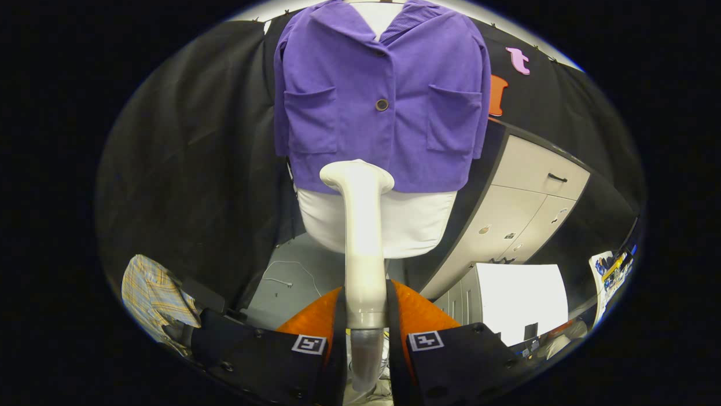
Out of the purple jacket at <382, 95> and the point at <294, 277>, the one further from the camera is the point at <294, 277>.
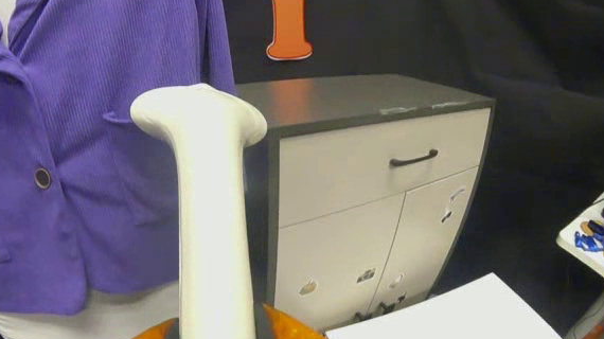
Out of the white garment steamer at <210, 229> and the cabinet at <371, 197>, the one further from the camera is the cabinet.
